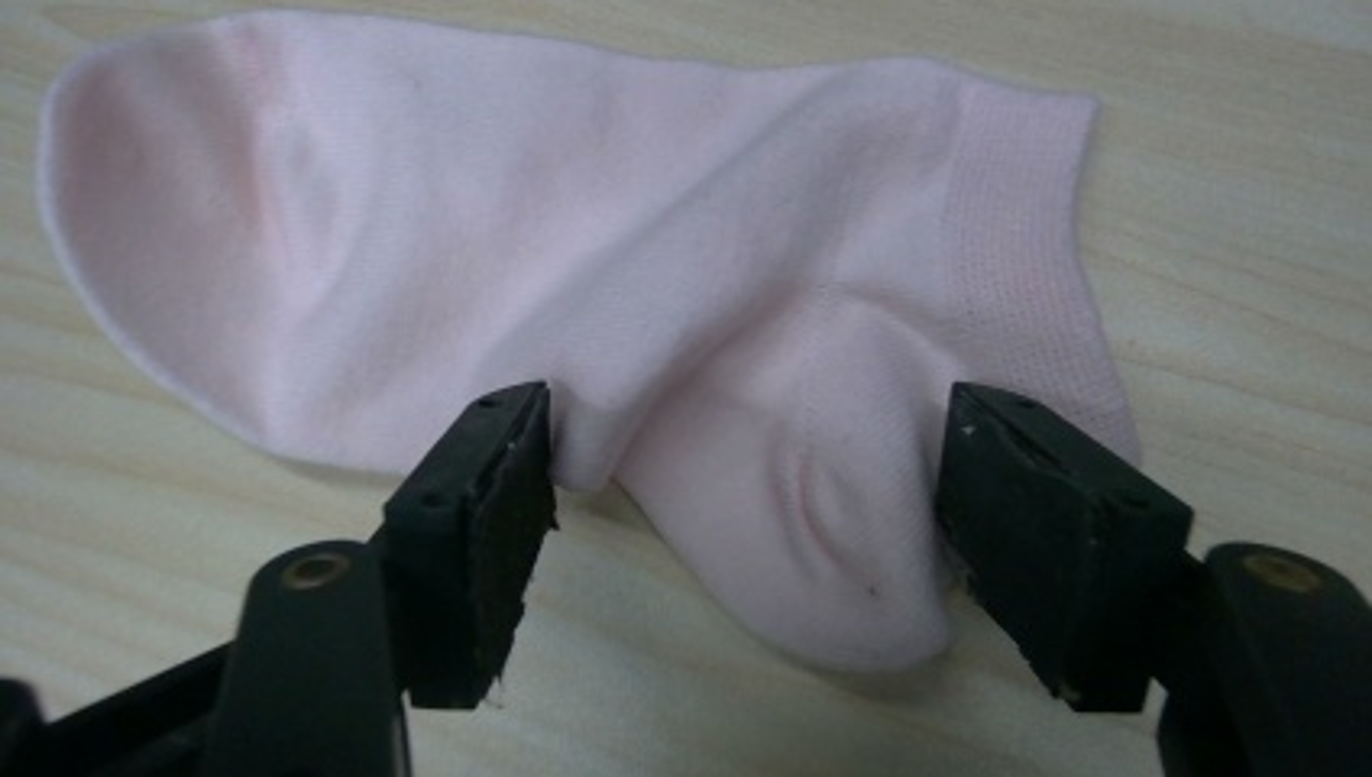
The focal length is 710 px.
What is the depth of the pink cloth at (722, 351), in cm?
12.0
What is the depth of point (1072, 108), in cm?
13.5
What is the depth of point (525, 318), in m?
0.12
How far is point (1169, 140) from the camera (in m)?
0.14
